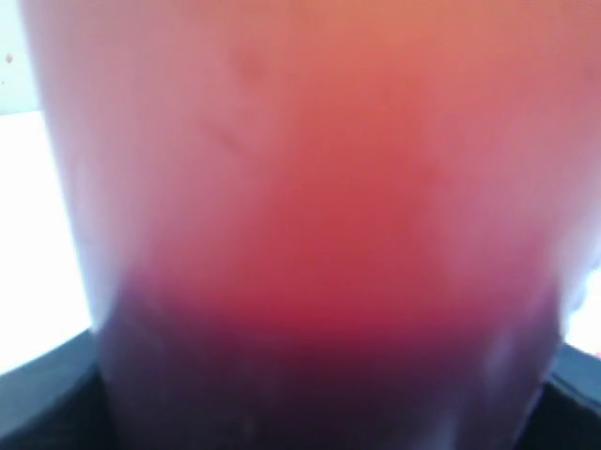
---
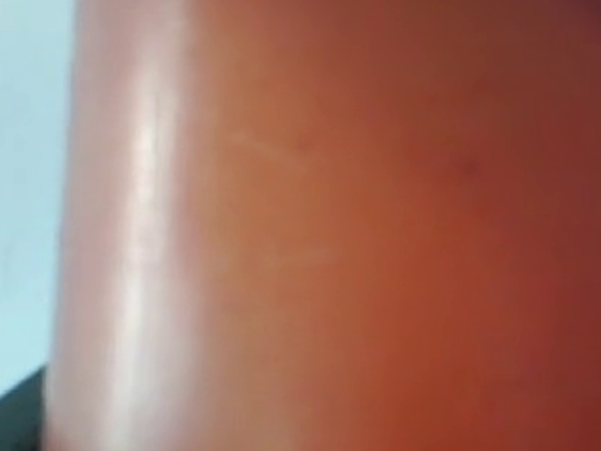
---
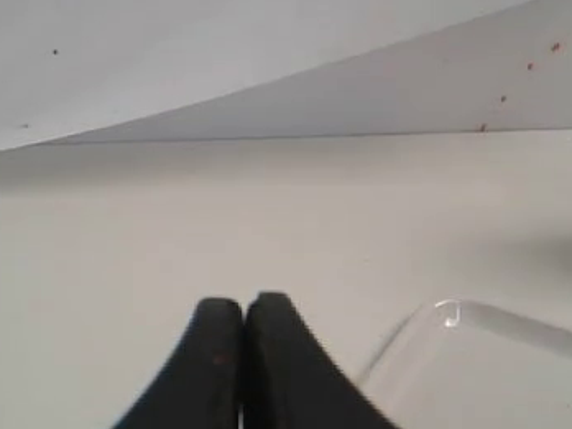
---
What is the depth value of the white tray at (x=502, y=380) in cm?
42.7 centimeters
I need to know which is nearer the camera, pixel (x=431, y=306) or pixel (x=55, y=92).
pixel (x=431, y=306)
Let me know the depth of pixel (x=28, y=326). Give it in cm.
46.1 centimeters
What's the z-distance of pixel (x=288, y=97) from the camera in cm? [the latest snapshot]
67.9 centimeters
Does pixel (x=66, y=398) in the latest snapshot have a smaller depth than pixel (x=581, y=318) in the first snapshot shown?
nope
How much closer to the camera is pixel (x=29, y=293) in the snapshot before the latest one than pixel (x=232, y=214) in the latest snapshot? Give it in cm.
19.9 centimeters
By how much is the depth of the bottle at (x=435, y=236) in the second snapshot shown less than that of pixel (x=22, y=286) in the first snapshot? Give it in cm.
9.6 centimeters
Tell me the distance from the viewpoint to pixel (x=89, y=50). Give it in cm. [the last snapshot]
58.1 centimeters
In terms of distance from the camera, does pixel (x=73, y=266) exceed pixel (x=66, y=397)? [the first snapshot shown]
yep
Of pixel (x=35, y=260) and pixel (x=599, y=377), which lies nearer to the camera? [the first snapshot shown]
pixel (x=599, y=377)
